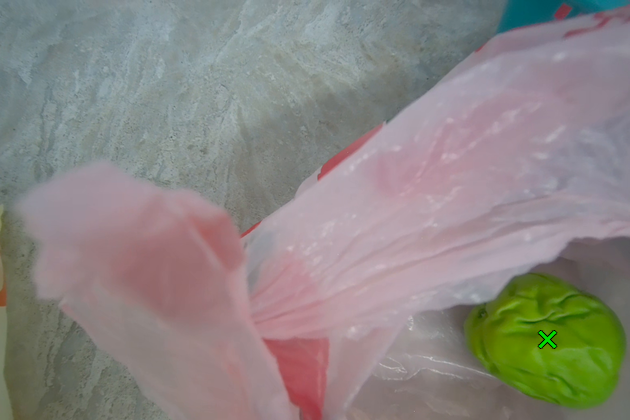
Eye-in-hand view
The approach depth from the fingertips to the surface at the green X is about 0.046 metres.
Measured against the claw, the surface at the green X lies right.
